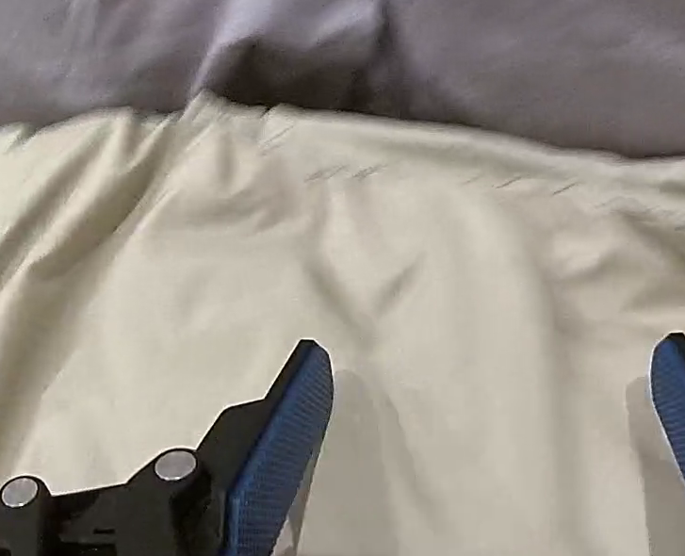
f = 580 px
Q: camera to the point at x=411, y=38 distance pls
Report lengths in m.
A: 0.237
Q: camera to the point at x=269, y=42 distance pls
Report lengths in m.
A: 0.251
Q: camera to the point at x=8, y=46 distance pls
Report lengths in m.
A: 0.289
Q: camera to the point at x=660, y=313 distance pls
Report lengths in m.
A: 0.142
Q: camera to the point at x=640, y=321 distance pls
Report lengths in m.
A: 0.141
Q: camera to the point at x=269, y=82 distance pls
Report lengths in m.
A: 0.279
